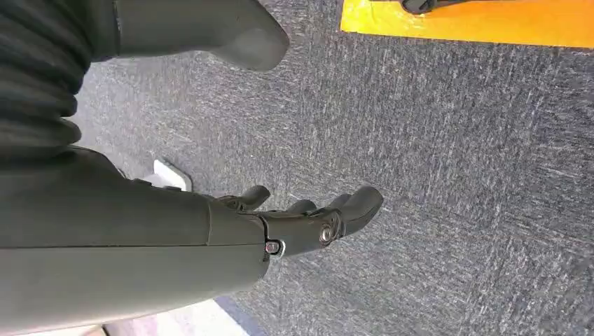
[request] Find the distance between the surface at column 322, row 299 and the camera.
[reply] Approx. 93.3 centimetres
[request] depth check: the surface at column 536, row 266 beyond the surface at column 132, row 113? (yes/no)
[reply] No
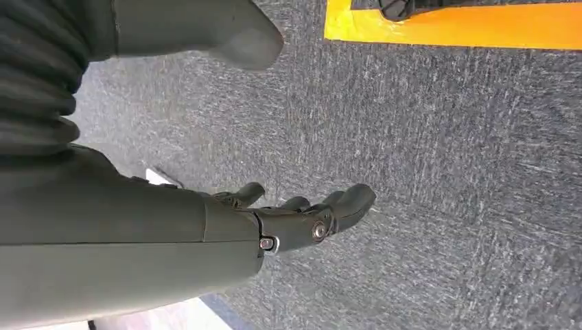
[request] Find the distance between the surface at column 464, row 31 and the camera.
[reply] Approx. 51.4 centimetres
[request] depth check: the surface at column 505, row 46 beyond the surface at column 283, row 170? (yes/no)
[reply] No
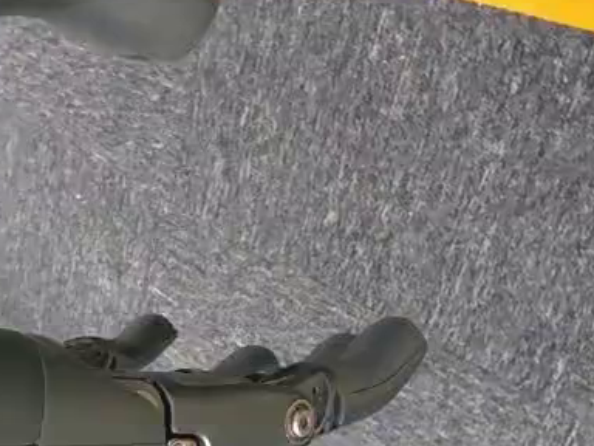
[request] Find the distance between the surface at column 167, row 78 and the camera.
[reply] Approx. 83.6 centimetres
[request] depth check: the surface at column 322, row 163 beyond the surface at column 587, row 130? (yes/no)
[reply] Yes
